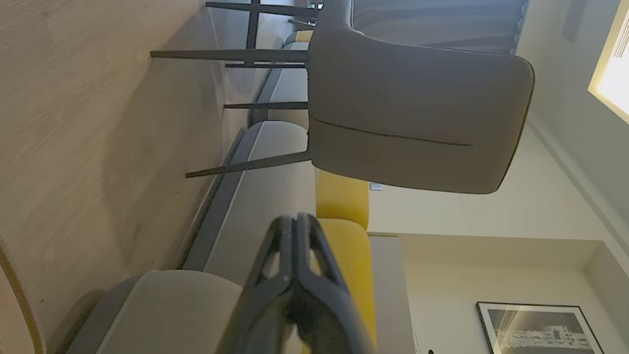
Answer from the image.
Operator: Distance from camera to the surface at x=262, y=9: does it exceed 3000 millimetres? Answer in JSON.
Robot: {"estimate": false}
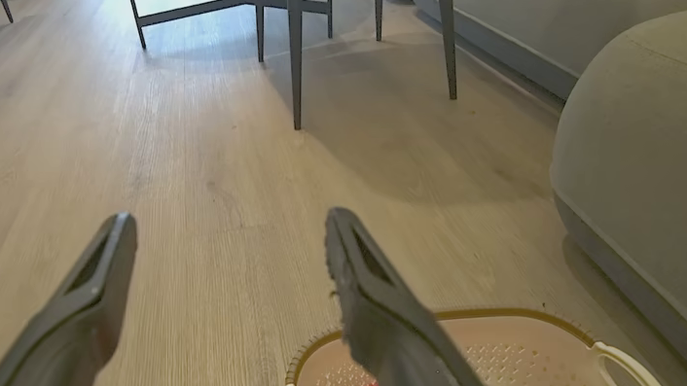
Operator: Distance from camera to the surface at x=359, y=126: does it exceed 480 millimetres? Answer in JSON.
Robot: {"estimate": true}
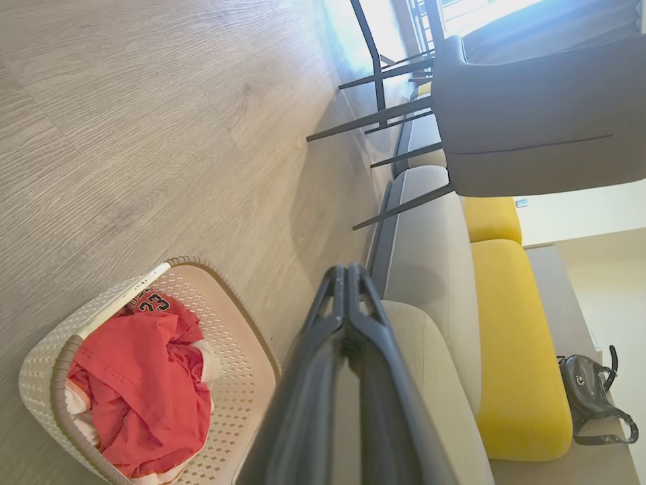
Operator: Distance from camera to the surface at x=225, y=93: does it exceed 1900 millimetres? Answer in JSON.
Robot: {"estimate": false}
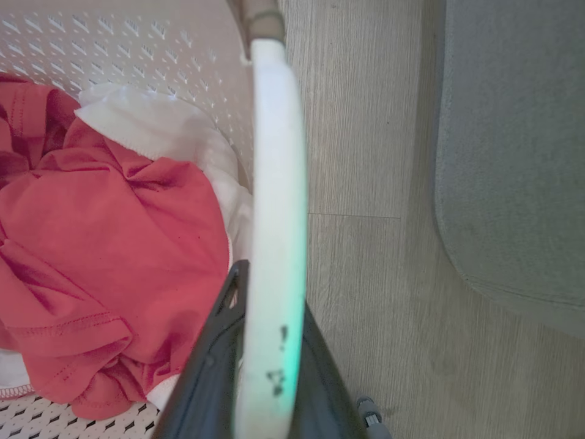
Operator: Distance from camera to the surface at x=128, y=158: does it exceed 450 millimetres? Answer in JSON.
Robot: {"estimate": false}
